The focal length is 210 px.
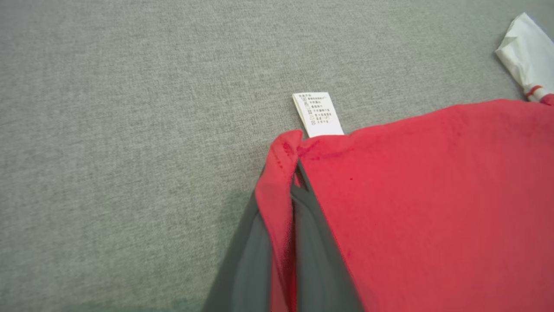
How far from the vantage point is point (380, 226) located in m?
0.111

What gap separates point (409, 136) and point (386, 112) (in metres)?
0.021

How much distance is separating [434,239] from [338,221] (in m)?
0.058

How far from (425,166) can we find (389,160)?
0.082 ft

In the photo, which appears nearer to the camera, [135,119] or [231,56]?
[135,119]

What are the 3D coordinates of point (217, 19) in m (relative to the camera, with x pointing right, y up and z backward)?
(-0.042, 0.088, -0.144)

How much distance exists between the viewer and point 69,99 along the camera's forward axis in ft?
0.355

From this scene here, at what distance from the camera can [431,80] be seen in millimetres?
158

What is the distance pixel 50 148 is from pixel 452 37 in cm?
30.0

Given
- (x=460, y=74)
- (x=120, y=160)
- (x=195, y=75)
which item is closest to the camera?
(x=120, y=160)

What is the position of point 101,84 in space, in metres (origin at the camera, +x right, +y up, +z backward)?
(-0.099, 0.035, -0.114)

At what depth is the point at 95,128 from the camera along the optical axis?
10.5cm

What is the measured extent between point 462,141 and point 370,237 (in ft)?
0.327

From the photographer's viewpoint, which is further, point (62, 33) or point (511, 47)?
point (511, 47)

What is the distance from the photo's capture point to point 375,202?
4.55 inches

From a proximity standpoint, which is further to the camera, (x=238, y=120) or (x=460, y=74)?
(x=460, y=74)

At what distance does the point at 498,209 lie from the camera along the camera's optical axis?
0.129 m

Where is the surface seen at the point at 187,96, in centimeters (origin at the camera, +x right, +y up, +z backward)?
(-5.2, 2.9, -11.9)

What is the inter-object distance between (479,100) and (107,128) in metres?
0.255

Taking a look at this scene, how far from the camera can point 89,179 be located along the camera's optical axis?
0.098 metres

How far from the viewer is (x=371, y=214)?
4.43 inches

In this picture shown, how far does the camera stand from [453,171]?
133 mm

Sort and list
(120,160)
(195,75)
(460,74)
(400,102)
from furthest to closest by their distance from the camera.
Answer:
(460,74), (400,102), (195,75), (120,160)
